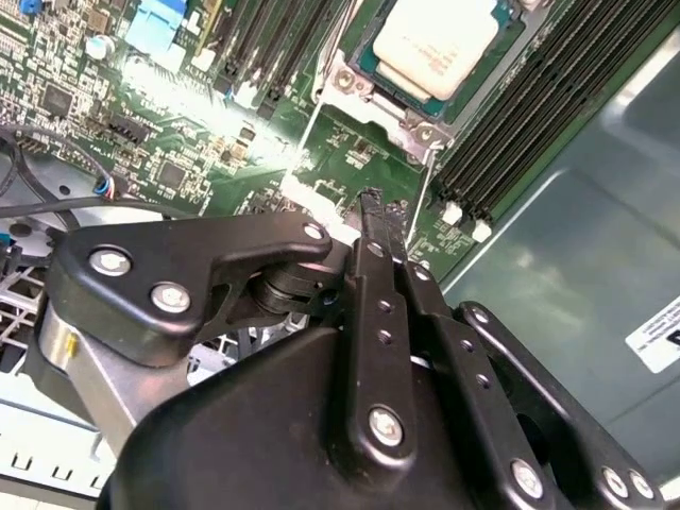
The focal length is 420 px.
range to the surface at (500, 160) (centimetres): 21.3
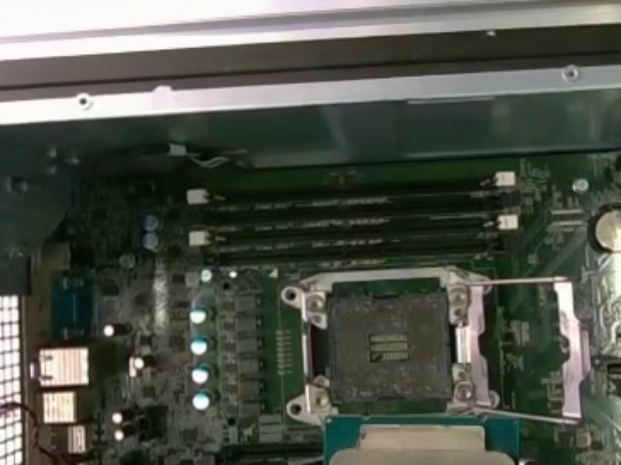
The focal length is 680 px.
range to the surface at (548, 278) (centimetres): 32.1
